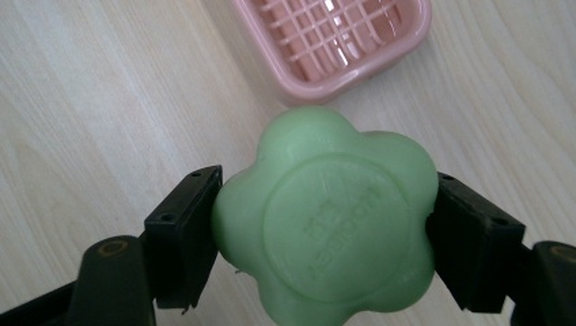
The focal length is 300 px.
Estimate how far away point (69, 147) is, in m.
0.168
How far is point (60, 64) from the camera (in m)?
0.164
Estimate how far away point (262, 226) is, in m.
0.071
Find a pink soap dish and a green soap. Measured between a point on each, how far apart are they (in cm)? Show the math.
Pink soap dish: at (329, 41), depth ≈ 15.7 cm
Green soap: at (321, 213), depth ≈ 6.9 cm
Offset across the image ≈ 7.8 cm
Depth offset = 15.7 - 6.9 = 8.8 cm
Total distance = sqrt(offset across the image^2 + depth offset^2) = sqrt(7.8^2 + 8.8^2) = 11.8 cm
